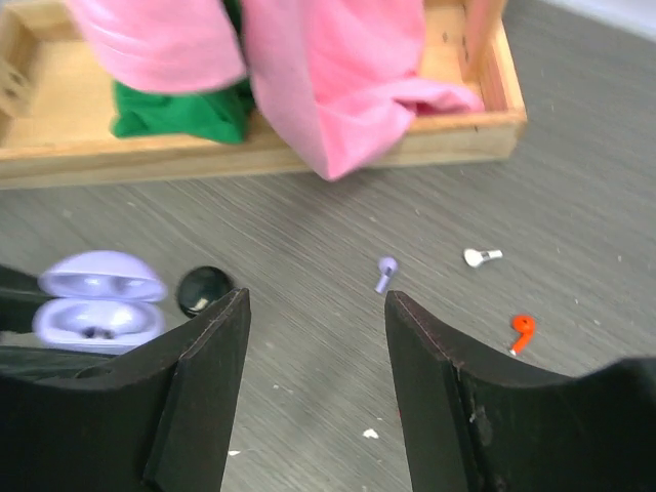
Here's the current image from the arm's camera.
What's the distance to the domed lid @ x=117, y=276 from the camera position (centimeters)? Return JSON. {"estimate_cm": 17.1}
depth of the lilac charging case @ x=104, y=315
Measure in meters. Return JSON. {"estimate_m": 0.172}
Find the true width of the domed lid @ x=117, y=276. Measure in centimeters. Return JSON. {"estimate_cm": 2.2}
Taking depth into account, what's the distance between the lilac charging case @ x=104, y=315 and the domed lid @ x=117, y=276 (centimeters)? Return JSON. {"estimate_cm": 1.8}
